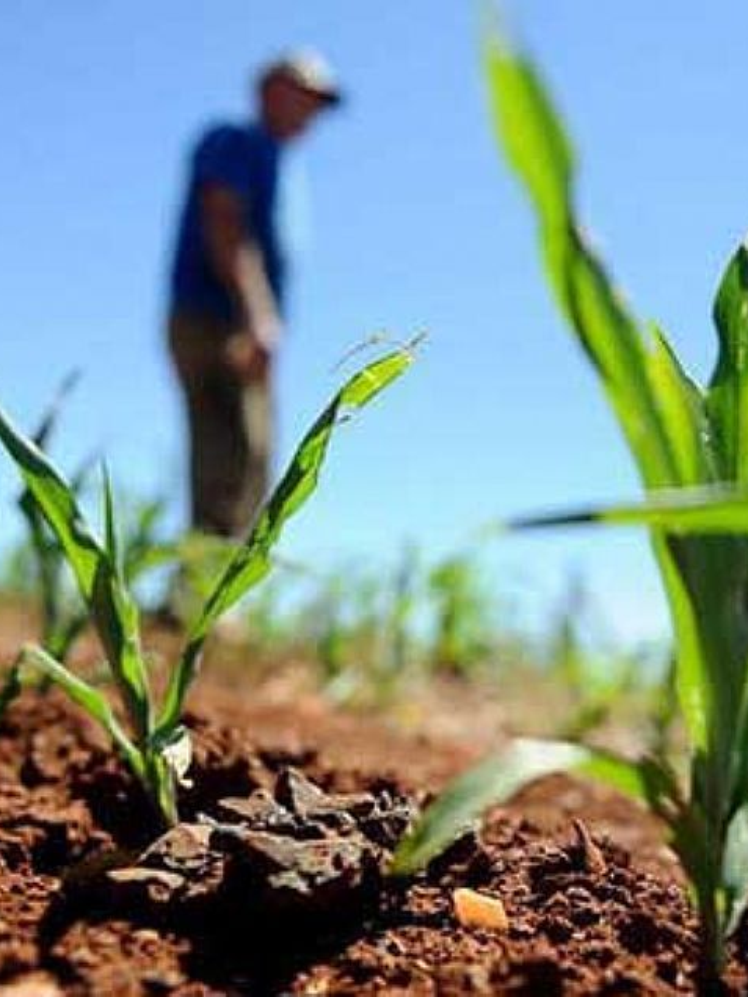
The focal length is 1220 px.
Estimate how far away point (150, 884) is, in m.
0.976
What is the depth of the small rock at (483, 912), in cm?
103.1
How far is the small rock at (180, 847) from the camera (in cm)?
103.1
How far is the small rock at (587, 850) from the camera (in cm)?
117.1
